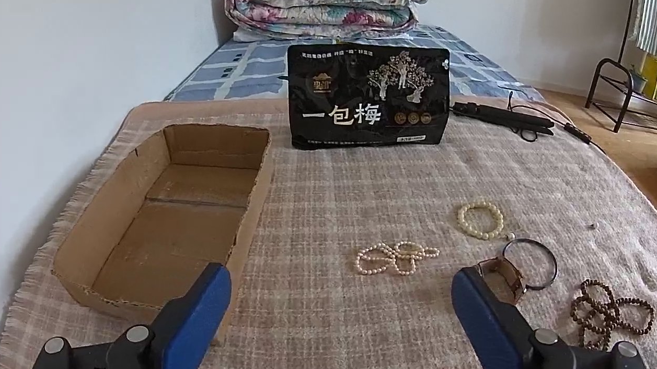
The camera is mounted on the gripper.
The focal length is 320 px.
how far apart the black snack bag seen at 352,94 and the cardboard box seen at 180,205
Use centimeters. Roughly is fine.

27 cm

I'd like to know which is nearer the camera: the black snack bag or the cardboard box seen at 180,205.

the cardboard box

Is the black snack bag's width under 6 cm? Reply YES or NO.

NO

